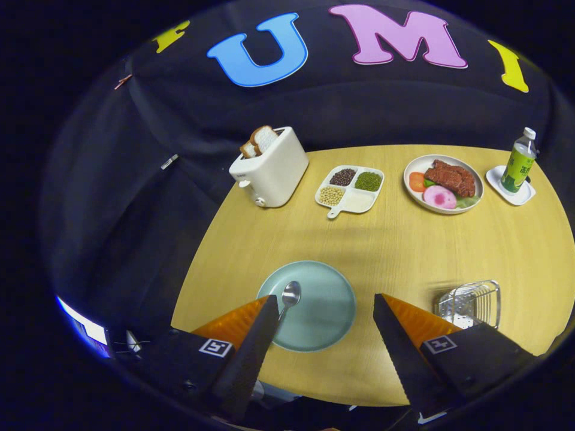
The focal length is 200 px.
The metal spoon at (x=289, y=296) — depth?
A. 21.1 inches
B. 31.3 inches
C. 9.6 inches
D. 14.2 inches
D

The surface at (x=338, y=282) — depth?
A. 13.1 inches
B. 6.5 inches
A

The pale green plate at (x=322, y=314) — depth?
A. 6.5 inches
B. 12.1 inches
B

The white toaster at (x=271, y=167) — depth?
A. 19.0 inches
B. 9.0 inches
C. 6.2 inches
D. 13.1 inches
A

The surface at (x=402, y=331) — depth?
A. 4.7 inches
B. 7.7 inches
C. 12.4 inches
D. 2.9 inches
D

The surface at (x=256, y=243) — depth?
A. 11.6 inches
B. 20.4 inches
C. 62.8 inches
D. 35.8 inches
B

